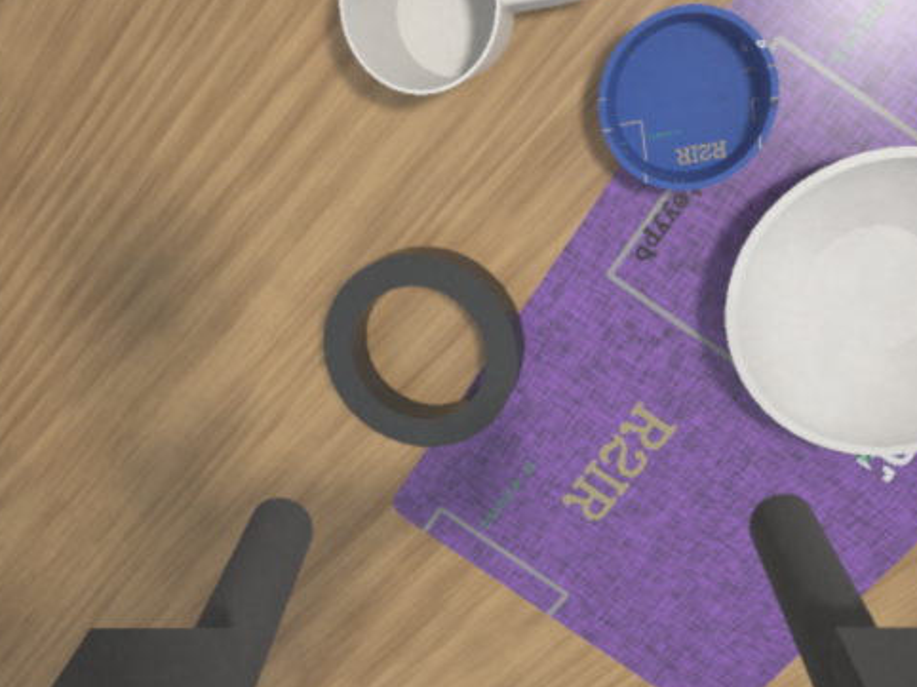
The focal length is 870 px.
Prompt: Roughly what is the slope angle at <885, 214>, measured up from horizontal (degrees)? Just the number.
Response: 34

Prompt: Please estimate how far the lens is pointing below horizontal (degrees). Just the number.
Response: 68

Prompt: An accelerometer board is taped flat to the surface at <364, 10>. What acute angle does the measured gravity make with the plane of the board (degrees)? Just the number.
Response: 5

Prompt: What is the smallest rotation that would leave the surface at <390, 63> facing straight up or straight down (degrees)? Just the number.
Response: 85

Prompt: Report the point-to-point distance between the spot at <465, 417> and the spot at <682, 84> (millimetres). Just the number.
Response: 204

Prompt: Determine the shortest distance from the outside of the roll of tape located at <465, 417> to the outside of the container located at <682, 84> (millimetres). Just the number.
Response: 93

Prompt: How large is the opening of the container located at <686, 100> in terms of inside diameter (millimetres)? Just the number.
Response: 74

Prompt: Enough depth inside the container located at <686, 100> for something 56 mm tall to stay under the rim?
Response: No.

